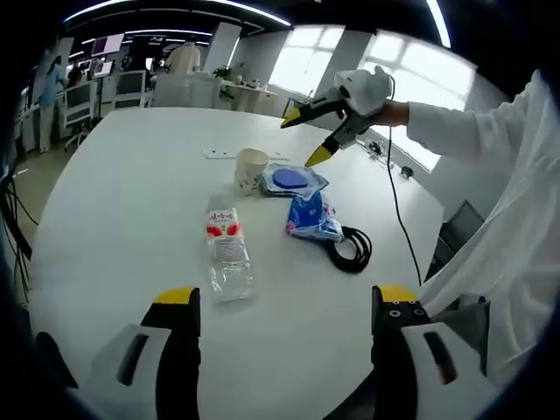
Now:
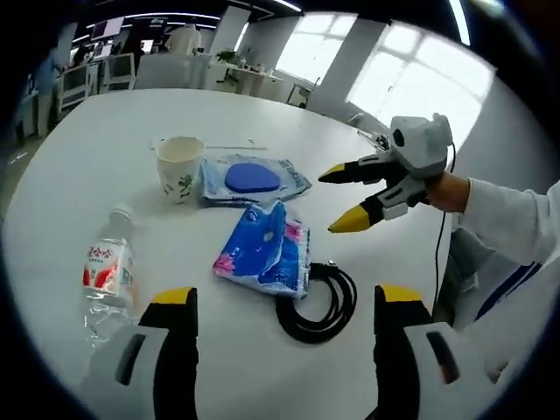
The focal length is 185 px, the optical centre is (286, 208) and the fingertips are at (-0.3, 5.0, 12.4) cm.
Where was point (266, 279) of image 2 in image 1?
[322, 229]
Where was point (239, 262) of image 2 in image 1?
[300, 225]
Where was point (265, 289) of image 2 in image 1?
[322, 234]
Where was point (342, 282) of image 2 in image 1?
[359, 237]
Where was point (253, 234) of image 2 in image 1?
[302, 211]
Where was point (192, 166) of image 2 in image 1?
[263, 168]
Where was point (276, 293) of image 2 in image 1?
[327, 238]
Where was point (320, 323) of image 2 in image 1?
[354, 260]
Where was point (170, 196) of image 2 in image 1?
[244, 189]
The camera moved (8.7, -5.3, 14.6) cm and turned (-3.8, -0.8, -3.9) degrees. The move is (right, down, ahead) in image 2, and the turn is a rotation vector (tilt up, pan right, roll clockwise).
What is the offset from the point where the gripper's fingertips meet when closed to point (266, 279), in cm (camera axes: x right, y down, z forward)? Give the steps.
Same point in image 1: (322, 229)
Lens distortion: small
With the camera's turn undone = (322, 229) rotated by (3.8, 0.8, 3.9) degrees = (323, 219)
Disparity in y = 219 - 279 = -60 px
Pixels from centre = 219 - 208 = 11 px
Depth = (focal length × move down - pixels from centre × move ahead) / disparity = (185 × (-5.3) - 11 × 14.6) / (-60) = (-980.5 - 160.6) / (-60) = -1141.1 / (-60) = 19.0 cm
Right of the camera ≈ -2.2 cm
Down from the camera ≈ 7.7 cm
Offset = (right, down, depth) - fingertips = (-2.2, 7.7, 19.0) - (-0.3, 5.0, 12.4) = (-1.9, 2.7, 6.6) cm
Between the fingers? no
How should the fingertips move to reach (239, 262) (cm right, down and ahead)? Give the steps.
Same point in image 1: (300, 225)
Lens distortion: small
With the camera's turn undone = (300, 225) rotated by (3.8, 0.8, 3.9) degrees = (302, 214)
Disparity in x = 302 - 239 = 63 px
Pixels from centre = 302 - 286 = 16 px
Depth = (focal length × move right - pixels from centre × move ahead) / disparity = (185 × 8.7 - 16 × 14.6) / 63 = (1609.5 - 233.6) / 63 = 1375.9 / 63 = 21.8 cm
Right of the camera ≈ -5.9 cm
Down from the camera ≈ 6.8 cm
Offset = (right, down, depth) - fingertips = (-5.9, 6.8, 21.8) - (-0.3, 5.0, 12.4) = (-5.6, 1.8, 9.4) cm
Between the fingers? no
